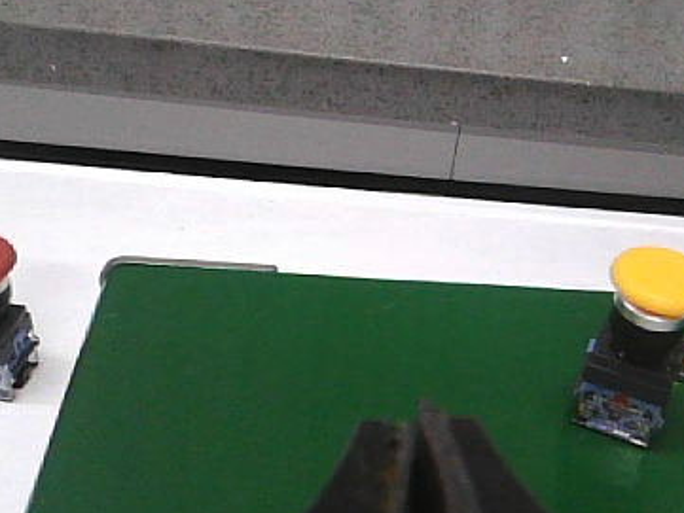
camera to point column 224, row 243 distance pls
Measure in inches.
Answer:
Around 22.6 in.
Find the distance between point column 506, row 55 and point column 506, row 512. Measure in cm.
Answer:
Around 53.6 cm.
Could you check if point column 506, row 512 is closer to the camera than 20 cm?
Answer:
Yes.
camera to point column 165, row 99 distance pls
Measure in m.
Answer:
Around 0.605 m.
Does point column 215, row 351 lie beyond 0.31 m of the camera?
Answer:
Yes.
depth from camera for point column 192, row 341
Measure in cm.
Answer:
Around 40.2 cm.
